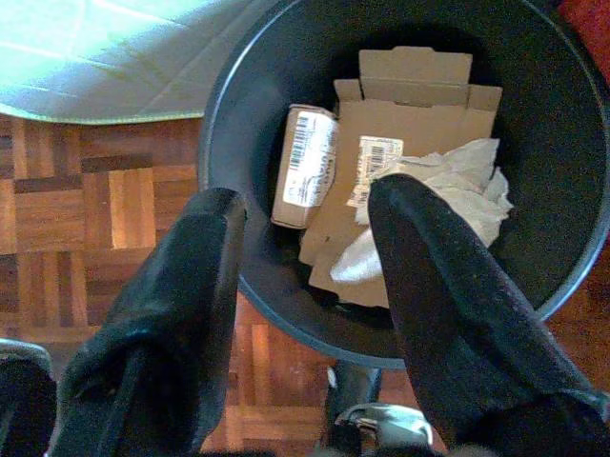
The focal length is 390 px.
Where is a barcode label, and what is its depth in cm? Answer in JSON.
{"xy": [310, 175], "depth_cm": 40.5}
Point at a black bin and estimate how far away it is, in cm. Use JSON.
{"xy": [282, 47], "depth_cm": 32.1}
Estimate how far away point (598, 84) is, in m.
0.260
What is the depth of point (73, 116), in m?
0.581
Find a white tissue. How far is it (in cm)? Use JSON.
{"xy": [458, 175], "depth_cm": 36.8}
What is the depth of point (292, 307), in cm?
33.7
